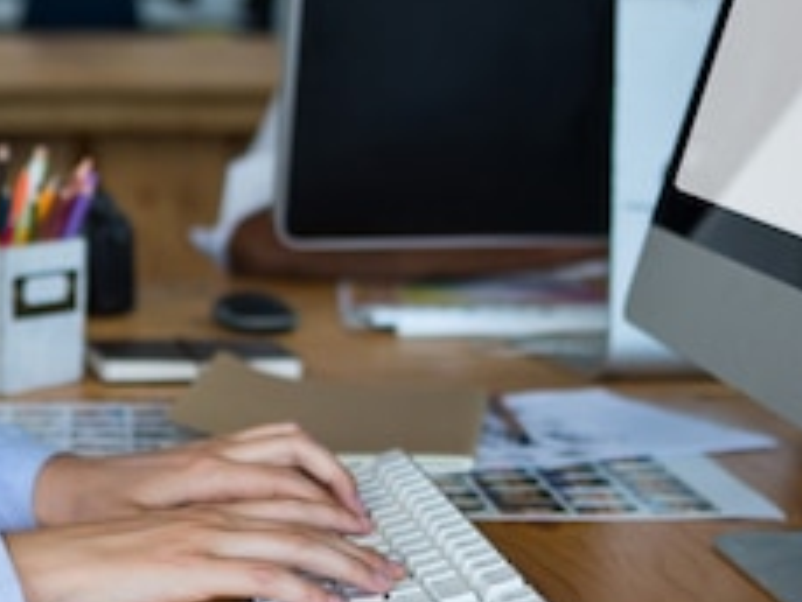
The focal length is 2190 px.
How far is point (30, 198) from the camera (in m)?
1.579
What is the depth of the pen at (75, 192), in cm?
161.5
